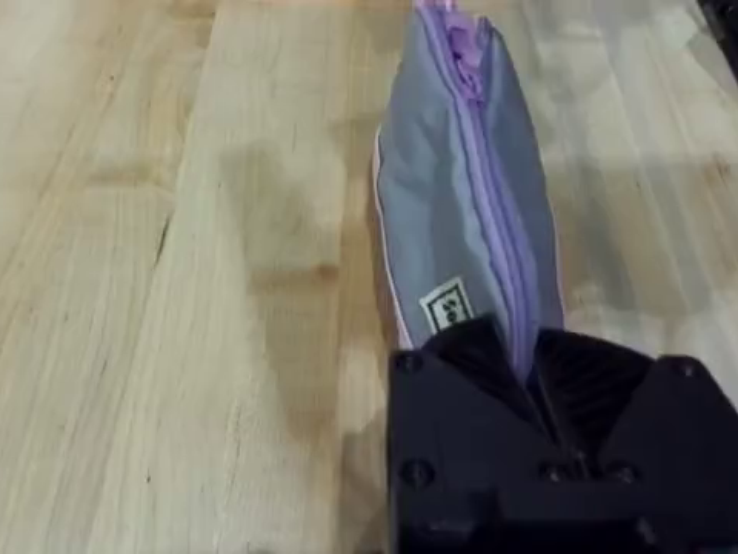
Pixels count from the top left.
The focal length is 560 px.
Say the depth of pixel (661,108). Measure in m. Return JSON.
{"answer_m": 0.380}
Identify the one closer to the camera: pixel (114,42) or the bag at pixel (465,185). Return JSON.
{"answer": "bag at pixel (465,185)"}
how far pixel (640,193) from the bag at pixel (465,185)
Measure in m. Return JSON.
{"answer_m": 0.188}
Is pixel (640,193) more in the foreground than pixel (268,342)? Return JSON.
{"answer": false}
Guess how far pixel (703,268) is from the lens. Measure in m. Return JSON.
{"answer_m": 0.315}
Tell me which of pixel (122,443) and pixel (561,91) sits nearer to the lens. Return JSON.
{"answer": "pixel (122,443)"}
